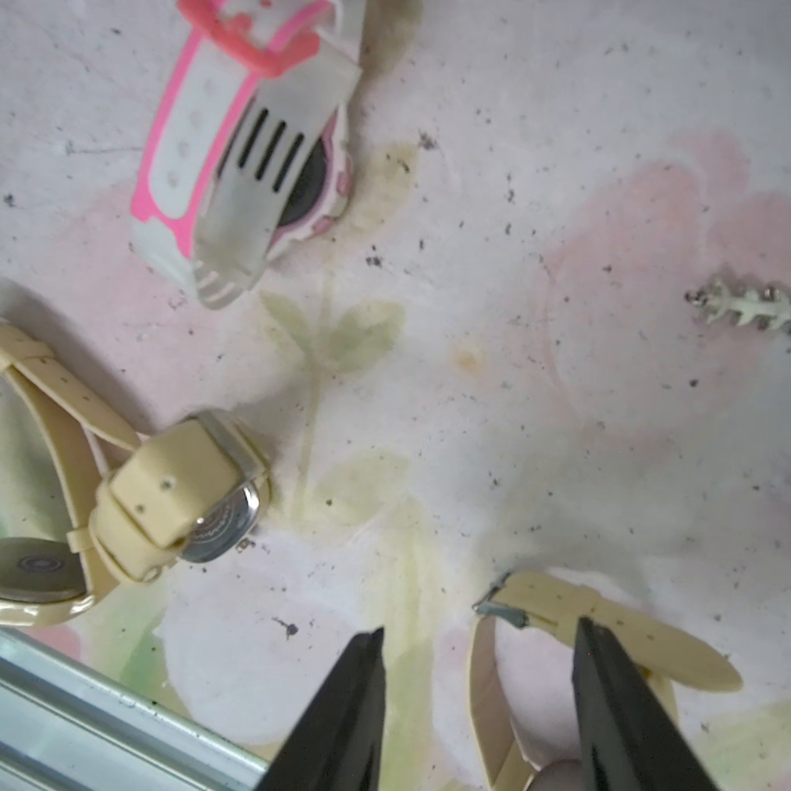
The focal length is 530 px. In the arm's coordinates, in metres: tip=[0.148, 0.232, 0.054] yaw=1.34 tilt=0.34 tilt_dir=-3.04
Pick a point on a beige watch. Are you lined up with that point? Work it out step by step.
Beige watch: pixel (675, 653)
Going straight down, the gripper lands at: (496, 543)
Gap right in the picture ≈ 0.040 m
Gap up in the picture ≈ -0.009 m
Picture right, in the arm's axes = (cos(yaw), sin(yaw)) = (cos(1.34), sin(1.34)) = (0.229, 0.973)
Picture up, in the arm's axes = (-sin(yaw), cos(yaw)) = (-0.973, 0.229)
Move = gap right × picture right + gap up × picture up = 0.040 × (0.229, 0.973) + (-0.009) × (-0.973, 0.229) = (0.018, 0.037) m
Goal = tip + move = (0.148, 0.232) + (0.018, 0.037) = (0.166, 0.269) m
Distance to move = √(0.018² + 0.037²) = 0.041 m
Lined up (within 0.02 m)? 0.041 ≥ 0.02, so no
